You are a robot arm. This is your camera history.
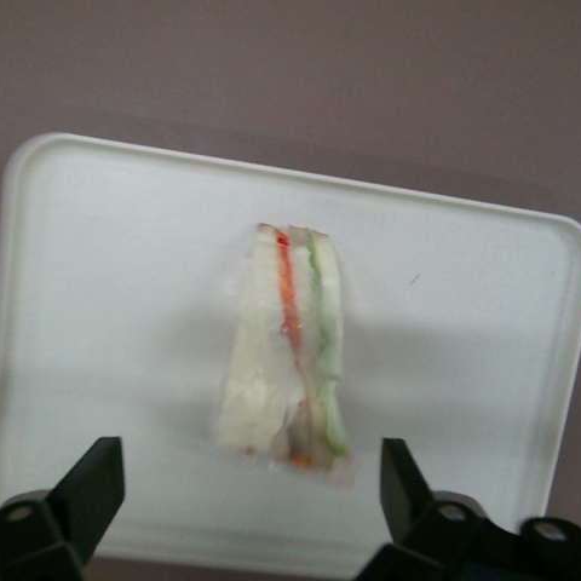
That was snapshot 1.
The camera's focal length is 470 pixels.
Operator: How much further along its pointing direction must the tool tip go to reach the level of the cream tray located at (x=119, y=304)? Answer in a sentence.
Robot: Along the gripper's pointing direction, the cream tray located at (x=119, y=304) lies ahead of the fingertips by 138 millimetres.
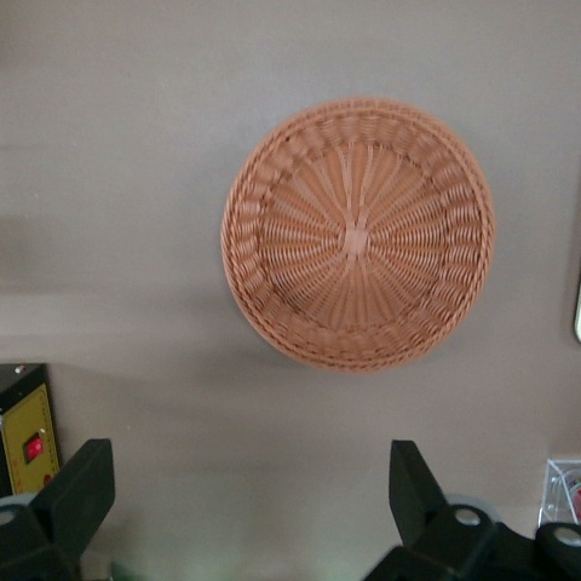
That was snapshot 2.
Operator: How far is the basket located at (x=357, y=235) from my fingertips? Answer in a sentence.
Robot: The basket located at (x=357, y=235) is located 411 millimetres from the end effector's fingertips.
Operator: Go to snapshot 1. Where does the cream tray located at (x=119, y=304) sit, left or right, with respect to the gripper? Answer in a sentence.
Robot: To bring the tool in line with the cream tray located at (x=119, y=304), nudge it left.
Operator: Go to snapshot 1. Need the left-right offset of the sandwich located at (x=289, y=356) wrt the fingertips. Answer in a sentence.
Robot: The lateral move that lines the hand up with the sandwich located at (x=289, y=356) is 13 millimetres right.
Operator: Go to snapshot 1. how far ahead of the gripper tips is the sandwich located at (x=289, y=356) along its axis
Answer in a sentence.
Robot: Along the tool axis, the sandwich located at (x=289, y=356) sits beyond the tool tip by 143 millimetres.
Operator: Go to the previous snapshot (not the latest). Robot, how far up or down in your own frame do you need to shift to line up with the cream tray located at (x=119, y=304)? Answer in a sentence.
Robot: In the wrist camera image, the vertical offset of the cream tray located at (x=119, y=304) from the gripper's pointing line is 25 millimetres up.
